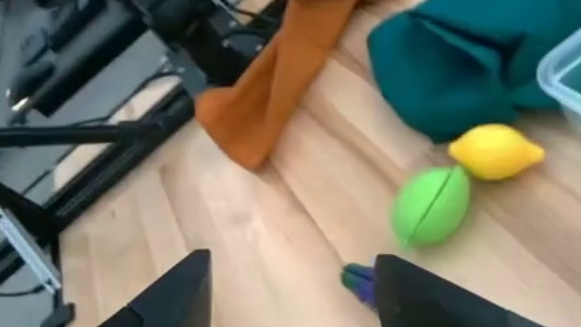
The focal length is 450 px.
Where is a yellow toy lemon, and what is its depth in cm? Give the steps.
Position in the image: (492, 150)
Edge pixels: (482, 125), (510, 177)
Size in pixels = √((510 - 482)² + (177 - 125)²) = 59 px
True size ≈ 4.5 cm
Distance = focal length × true size / size in pixels = 450 × 4.5 / 59 = 34.3 cm
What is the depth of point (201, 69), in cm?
63.7
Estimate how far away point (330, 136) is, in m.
0.482
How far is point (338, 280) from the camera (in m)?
0.388
